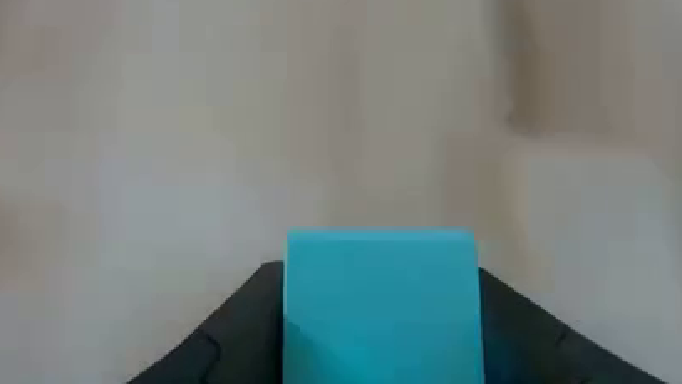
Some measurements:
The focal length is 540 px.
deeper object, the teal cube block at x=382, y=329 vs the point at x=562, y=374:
The teal cube block at x=382, y=329
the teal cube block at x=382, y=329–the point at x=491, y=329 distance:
1.7 cm
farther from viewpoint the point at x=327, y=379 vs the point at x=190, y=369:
The point at x=327, y=379
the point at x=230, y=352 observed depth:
6.8 cm
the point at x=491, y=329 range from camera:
8.1 cm
